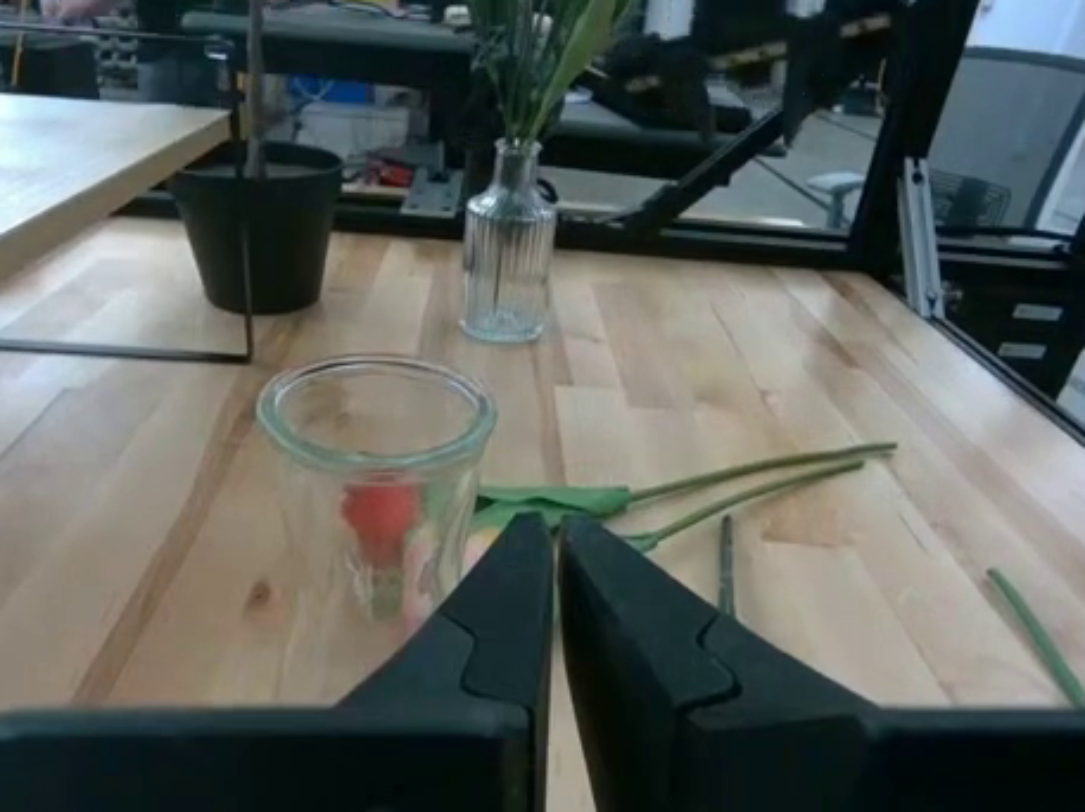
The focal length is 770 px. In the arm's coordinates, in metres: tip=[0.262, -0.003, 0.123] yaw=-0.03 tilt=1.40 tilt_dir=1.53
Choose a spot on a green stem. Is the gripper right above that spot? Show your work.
Green stem: at (1057, 665)
Where the gripper would land: below the image
Gap right in the image ≈ 0.221 m
Gap up in the image ≈ 0.122 m
Image right, in the arm's axes = (cos(yaw), sin(yaw)) = (cos(-0.03), sin(-0.03)) = (1.000, -0.030)
Image up, in the arm's axes = (-sin(yaw), cos(yaw)) = (0.030, 1.000)
Move = gap right * image right + gap up * image up = 0.221 * (1.000, -0.030) + 0.122 * (0.030, 1.000) = (0.225, 0.115) m
Target = tip + move = (0.262, -0.003) + (0.225, 0.115) = (0.487, 0.112) m
Distance to move = sqrt(0.225^2 + 0.115^2) = 0.253 m
Lined up (within 0.02 m)? 0.253 >= 0.02, so no
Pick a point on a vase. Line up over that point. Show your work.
Vase: at (509, 214)
Where the gripper would land: below the image
Gap right in the image ≈ 0.007 m
Gap up in the image ≈ 0.401 m
Image right, in the arm's axes = (cos(yaw), sin(yaw)) = (cos(-0.03), sin(-0.03)) = (1.000, -0.030)
Image up, in the arm's axes = (-sin(yaw), cos(yaw)) = (0.030, 1.000)
Move = gap right * image right + gap up * image up = 0.007 * (1.000, -0.030) + 0.401 * (0.030, 1.000) = (0.019, 0.401) m
Target = tip + move = (0.262, -0.003) + (0.019, 0.401) = (0.281, 0.398) m
Distance to move = sqrt(0.019^2 + 0.401^2) = 0.401 m
Already lined up (within 0.02 m)? 0.401 >= 0.02, so no
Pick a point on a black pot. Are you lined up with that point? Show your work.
Black pot: at (286, 205)
Where the gripper would land: below the image
Gap right in the image ≈ -0.136 m
Gap up in the image ≈ 0.410 m
Image right, in the arm's axes = (cos(yaw), sin(yaw)) = (cos(-0.03), sin(-0.03)) = (1.000, -0.030)
Image up, in the arm's axes = (-sin(yaw), cos(yaw)) = (0.030, 1.000)
Move = gap right * image right + gap up * image up = -0.136 * (1.000, -0.030) + 0.410 * (0.030, 1.000) = (-0.124, 0.414) m
Target = tip + move = (0.262, -0.003) + (-0.124, 0.414) = (0.138, 0.411) m
Distance to move = sqrt((-0.124)^2 + 0.414^2) = 0.432 m
Lined up (within 0.02 m)? 0.432 >= 0.02, so no
